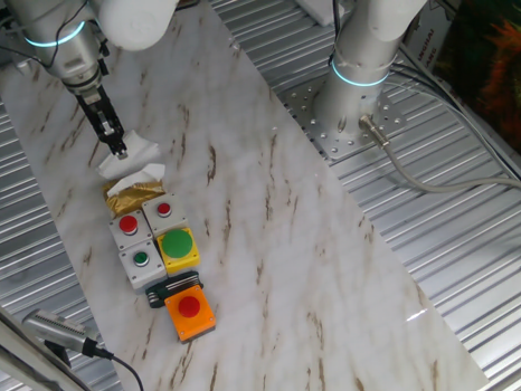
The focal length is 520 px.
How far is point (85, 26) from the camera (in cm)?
81.9
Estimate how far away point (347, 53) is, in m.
1.040
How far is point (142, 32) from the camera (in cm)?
71.1
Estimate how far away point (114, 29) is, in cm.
69.2
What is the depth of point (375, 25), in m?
0.943
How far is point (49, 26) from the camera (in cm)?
76.3
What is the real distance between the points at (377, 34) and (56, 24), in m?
0.571
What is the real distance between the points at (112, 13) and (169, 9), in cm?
7.9
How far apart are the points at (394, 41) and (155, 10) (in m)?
0.519
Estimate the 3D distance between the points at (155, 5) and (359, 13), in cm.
44.3
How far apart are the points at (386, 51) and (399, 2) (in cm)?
12.7
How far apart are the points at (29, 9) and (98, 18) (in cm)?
11.7
